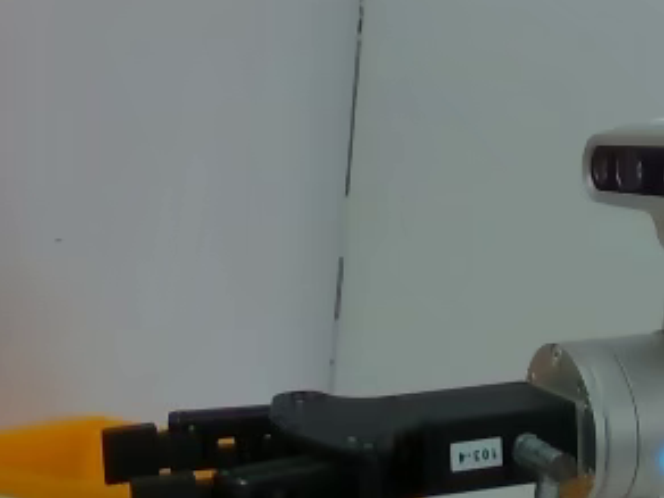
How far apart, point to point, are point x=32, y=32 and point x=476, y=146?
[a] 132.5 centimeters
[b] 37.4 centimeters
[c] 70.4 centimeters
[b] 37.4 centimeters

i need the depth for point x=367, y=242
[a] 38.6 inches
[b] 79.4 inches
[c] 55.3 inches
[a] 38.6 inches

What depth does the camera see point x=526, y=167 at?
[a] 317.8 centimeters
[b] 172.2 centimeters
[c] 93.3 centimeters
[c] 93.3 centimeters

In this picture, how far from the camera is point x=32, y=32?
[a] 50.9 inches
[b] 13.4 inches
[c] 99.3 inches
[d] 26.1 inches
[d] 26.1 inches

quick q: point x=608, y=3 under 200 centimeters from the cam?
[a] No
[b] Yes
[b] Yes

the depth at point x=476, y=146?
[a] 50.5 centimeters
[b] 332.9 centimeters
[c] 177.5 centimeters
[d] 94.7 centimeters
[d] 94.7 centimeters

